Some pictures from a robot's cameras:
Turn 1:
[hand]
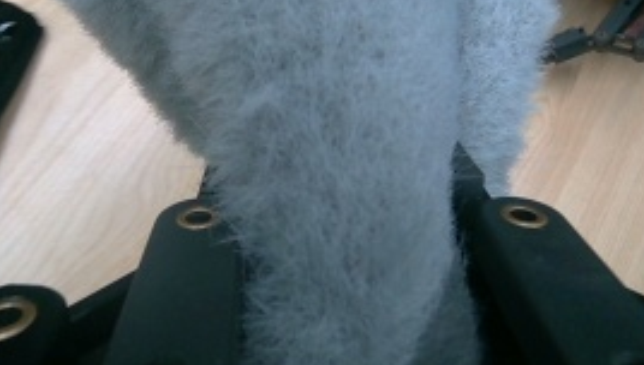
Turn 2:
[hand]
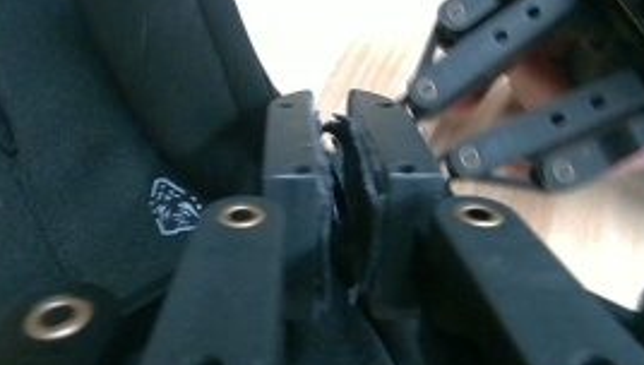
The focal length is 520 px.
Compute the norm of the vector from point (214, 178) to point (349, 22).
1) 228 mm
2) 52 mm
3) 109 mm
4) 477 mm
3
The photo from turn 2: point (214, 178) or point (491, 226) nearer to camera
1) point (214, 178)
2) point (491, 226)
2
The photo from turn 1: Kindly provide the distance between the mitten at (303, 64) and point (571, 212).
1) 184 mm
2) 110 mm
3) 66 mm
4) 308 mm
4
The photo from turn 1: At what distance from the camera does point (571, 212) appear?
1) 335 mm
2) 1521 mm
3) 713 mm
1
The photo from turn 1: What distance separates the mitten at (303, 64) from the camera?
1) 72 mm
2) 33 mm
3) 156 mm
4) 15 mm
1
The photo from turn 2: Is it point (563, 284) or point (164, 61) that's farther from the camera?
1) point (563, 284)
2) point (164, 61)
2
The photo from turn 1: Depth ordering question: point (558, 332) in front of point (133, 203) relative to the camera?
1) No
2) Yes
2
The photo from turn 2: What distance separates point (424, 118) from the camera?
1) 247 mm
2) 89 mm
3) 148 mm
3
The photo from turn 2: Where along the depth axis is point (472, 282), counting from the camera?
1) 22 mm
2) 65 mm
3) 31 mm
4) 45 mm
2
